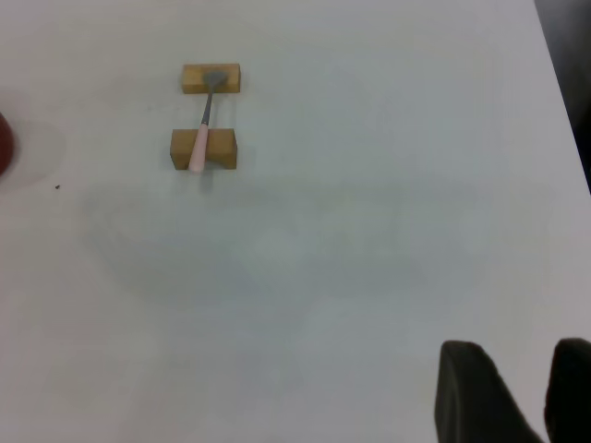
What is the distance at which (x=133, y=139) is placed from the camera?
57.7 centimetres

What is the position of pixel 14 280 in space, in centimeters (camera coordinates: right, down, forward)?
(-24.5, 4.8, 50.3)

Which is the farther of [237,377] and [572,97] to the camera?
[572,97]

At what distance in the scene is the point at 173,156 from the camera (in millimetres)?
541

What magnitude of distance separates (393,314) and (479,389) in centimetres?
38.8

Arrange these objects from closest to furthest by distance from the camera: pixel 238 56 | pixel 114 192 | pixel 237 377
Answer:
pixel 237 377 → pixel 114 192 → pixel 238 56

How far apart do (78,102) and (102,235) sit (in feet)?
0.553

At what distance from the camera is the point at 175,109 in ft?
1.957

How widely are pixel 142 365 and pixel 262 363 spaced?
9.8cm

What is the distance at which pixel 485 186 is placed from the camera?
0.542 meters

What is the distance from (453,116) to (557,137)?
103 mm

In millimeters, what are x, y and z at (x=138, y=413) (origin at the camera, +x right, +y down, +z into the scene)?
(-119, 147, 445)

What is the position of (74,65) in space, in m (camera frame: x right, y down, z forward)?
(-0.240, -0.179, 0.628)

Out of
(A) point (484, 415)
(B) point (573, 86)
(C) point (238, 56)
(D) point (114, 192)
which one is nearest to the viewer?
(A) point (484, 415)

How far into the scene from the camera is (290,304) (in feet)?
1.597

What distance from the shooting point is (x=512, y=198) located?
1.755 ft

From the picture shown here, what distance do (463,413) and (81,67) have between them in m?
0.628

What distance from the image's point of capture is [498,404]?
0.314ft

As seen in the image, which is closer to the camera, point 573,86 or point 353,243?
point 353,243

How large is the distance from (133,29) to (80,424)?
1.433ft

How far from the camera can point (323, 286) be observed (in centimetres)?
49.4

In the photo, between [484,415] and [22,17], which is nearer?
[484,415]

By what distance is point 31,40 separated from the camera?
0.648 metres
